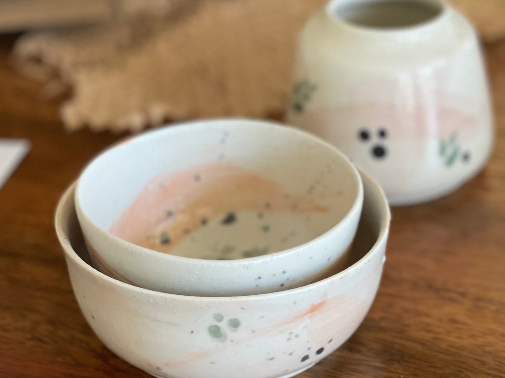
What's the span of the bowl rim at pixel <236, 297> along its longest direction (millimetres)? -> Approximately 118 mm.
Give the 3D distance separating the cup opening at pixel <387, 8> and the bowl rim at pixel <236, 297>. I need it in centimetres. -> Approximately 22.7 cm.
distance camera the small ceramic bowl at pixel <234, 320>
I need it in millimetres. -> Approximately 451 mm.
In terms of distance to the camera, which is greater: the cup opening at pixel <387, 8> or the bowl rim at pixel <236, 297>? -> The cup opening.
